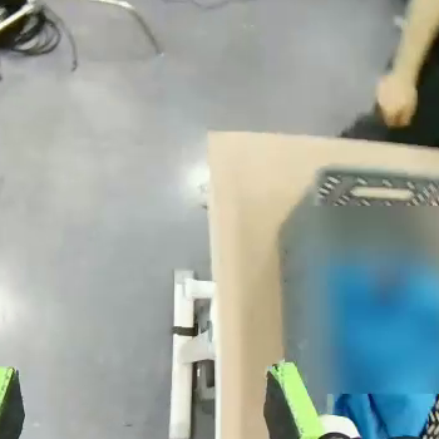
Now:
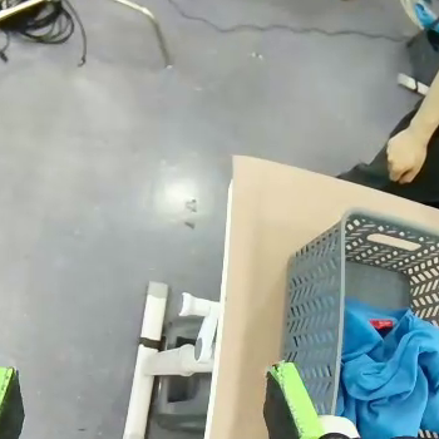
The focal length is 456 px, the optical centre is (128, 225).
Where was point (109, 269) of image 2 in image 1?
[133, 264]
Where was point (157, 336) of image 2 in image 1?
[189, 323]
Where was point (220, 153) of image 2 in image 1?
[225, 131]
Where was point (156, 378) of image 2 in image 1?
[194, 364]
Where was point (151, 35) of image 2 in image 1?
[136, 27]
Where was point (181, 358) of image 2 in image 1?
[207, 342]
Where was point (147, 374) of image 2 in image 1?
[185, 362]
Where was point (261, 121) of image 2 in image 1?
[262, 91]
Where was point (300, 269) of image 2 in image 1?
[287, 238]
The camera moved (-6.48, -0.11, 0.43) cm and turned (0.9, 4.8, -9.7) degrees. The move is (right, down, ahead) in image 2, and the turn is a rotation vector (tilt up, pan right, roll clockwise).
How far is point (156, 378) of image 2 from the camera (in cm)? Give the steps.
Match in image 1: (194, 364)
Lens distortion: too large to triangulate
Depth by eye: about 126.5 cm
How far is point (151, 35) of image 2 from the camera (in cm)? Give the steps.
Match in image 1: (136, 27)
Lens distortion: too large to triangulate
Depth by eye: about 167.7 cm
